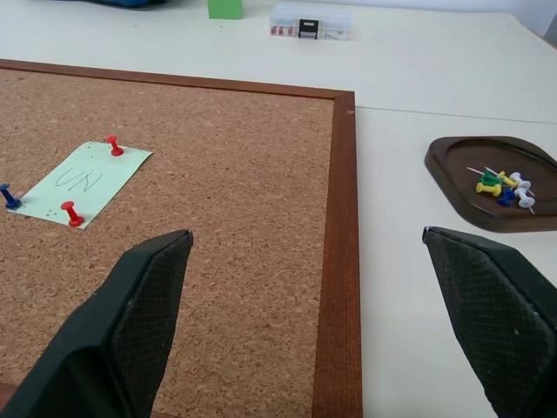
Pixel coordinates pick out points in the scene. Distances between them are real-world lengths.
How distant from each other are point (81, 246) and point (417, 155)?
0.25 meters

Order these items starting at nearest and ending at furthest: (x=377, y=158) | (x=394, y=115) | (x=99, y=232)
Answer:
(x=99, y=232) → (x=377, y=158) → (x=394, y=115)

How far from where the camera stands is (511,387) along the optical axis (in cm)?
6.5

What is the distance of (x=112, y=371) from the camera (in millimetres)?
58

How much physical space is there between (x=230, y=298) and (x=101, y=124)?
0.19 m

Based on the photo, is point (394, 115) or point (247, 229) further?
point (394, 115)

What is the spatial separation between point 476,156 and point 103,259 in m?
0.27

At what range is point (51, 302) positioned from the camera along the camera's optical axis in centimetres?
15.3

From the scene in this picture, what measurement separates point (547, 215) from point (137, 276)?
0.25 metres

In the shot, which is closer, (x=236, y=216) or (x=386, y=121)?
(x=236, y=216)

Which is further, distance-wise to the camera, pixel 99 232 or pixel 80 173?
pixel 80 173

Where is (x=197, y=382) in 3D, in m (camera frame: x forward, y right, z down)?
(0.133, -0.029, 0.068)

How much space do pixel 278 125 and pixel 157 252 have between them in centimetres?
22.4

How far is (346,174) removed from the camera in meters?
0.24

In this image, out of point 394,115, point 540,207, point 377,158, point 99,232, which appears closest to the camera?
point 99,232

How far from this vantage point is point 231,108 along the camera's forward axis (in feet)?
0.99

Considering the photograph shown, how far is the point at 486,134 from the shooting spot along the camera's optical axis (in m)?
0.31

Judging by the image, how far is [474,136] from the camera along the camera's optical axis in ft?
0.92

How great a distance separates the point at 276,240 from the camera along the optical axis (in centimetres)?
19.3

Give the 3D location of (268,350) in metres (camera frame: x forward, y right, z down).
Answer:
(0.145, -0.002, 0.061)

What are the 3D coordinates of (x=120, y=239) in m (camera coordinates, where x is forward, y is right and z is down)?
(0.183, -0.082, 0.017)

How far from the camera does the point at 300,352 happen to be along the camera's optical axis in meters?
0.15

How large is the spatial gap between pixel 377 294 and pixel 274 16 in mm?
432
